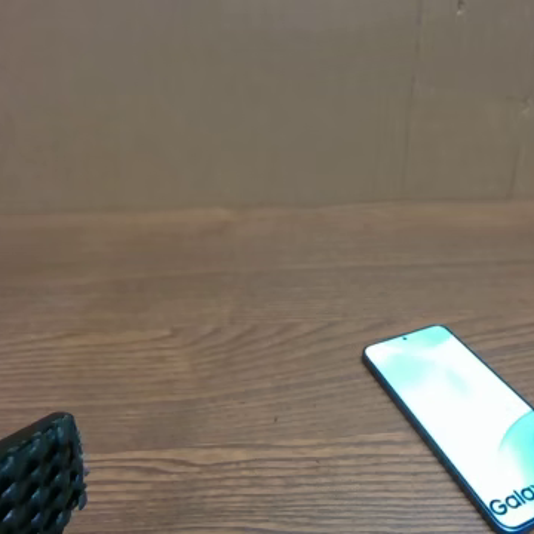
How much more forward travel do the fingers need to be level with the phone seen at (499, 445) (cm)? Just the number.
14.0
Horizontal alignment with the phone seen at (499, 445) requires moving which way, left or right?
right
